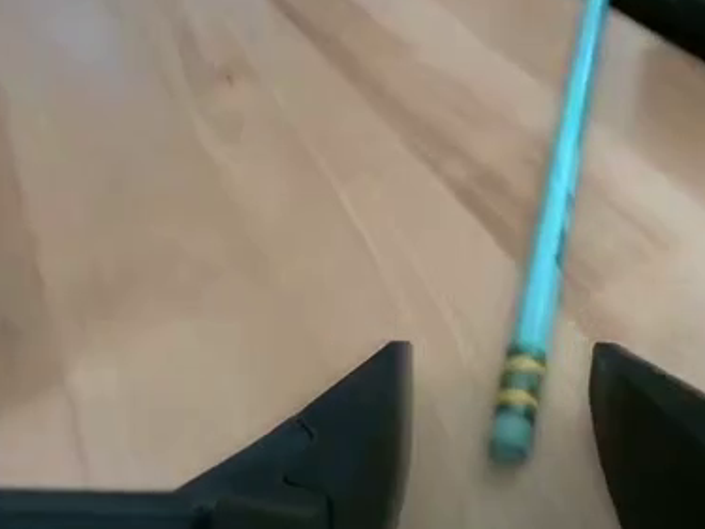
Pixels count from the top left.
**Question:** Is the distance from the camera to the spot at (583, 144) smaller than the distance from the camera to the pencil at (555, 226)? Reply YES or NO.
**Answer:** NO

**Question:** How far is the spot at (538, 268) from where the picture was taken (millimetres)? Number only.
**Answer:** 124

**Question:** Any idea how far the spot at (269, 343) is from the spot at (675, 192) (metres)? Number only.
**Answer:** 0.101

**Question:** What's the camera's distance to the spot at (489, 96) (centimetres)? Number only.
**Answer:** 17.3

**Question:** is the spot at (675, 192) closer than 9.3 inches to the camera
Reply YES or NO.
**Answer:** YES

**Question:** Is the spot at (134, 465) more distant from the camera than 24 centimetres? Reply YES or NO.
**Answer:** NO

